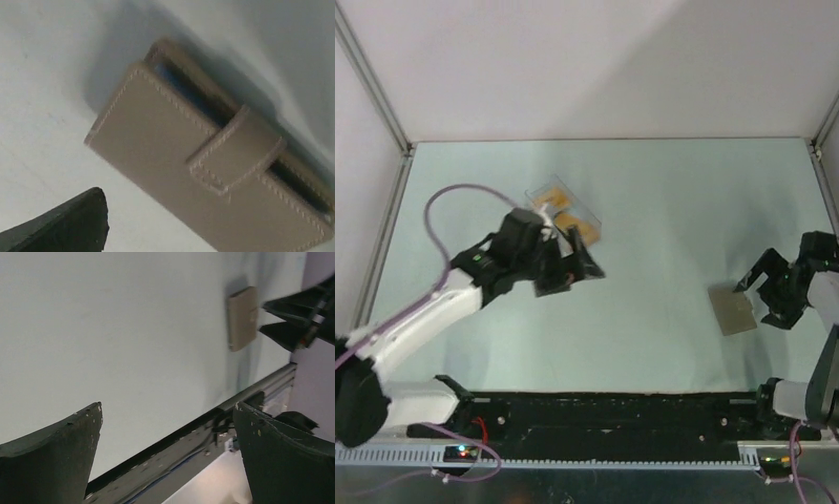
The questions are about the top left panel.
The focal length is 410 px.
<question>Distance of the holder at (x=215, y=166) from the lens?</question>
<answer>16 centimetres</answer>
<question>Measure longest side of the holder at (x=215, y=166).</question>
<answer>10 centimetres</answer>
